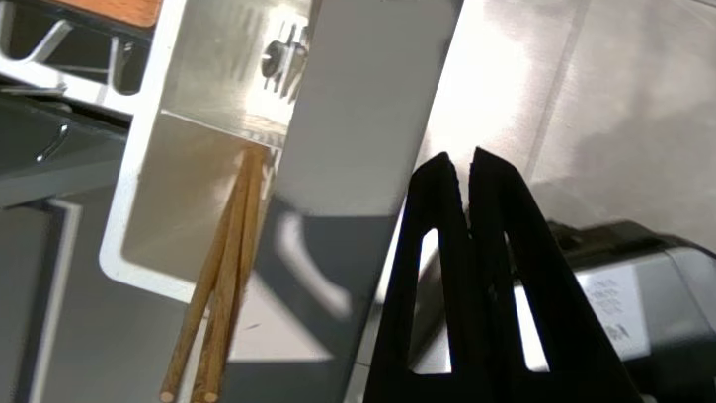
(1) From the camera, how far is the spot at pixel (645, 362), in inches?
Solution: 24.5 in.
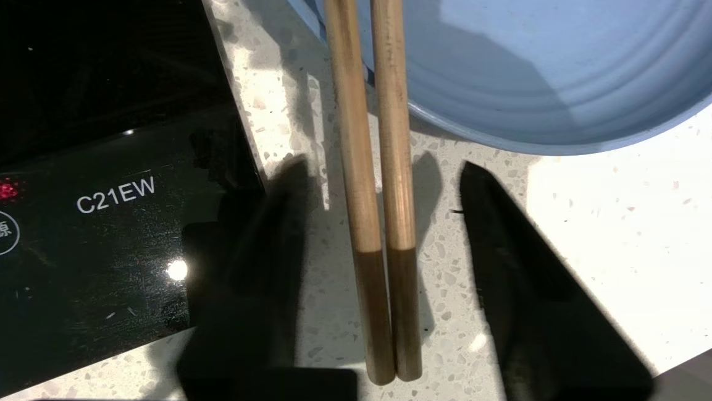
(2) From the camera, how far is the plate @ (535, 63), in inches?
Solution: 5.2 in.
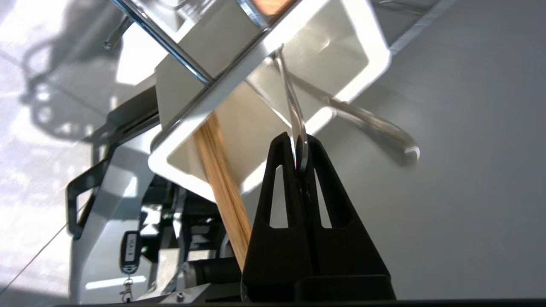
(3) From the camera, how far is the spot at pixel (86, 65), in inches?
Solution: 24.9 in.
